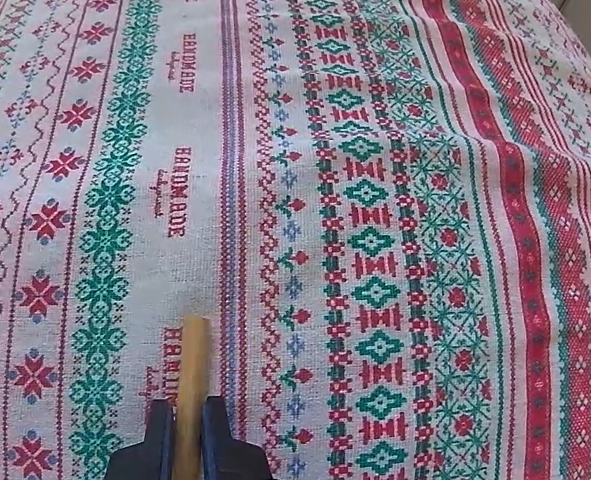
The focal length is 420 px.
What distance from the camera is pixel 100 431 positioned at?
0.112 m

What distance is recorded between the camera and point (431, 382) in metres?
0.131

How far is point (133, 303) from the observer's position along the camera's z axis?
0.422 feet

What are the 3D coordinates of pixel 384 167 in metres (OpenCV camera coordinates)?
(0.034, -0.028, 0.156)

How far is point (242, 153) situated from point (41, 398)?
11.3 centimetres

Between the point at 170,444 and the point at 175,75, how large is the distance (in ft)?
0.492

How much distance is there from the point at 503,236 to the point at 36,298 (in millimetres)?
177

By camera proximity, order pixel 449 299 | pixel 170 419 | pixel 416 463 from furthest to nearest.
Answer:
pixel 449 299 → pixel 416 463 → pixel 170 419

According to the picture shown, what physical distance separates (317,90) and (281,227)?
0.229 feet

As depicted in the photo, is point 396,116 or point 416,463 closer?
point 416,463

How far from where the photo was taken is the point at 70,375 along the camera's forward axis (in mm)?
117

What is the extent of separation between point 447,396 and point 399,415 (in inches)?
0.75

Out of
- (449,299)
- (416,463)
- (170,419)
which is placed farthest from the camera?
(449,299)

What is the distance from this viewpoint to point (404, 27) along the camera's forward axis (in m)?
0.196

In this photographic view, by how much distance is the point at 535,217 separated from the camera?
159 mm

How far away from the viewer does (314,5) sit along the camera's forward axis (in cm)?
20.0

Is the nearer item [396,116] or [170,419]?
[170,419]

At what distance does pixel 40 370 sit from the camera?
11.6 centimetres

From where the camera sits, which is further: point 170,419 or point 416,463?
point 416,463

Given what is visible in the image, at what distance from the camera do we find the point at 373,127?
0.557 feet

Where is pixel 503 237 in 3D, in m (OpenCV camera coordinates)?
(0.084, -0.004, 0.153)

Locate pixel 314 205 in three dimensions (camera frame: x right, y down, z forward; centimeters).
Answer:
(0.7, -1.2, 14.7)

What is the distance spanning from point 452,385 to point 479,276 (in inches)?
1.60
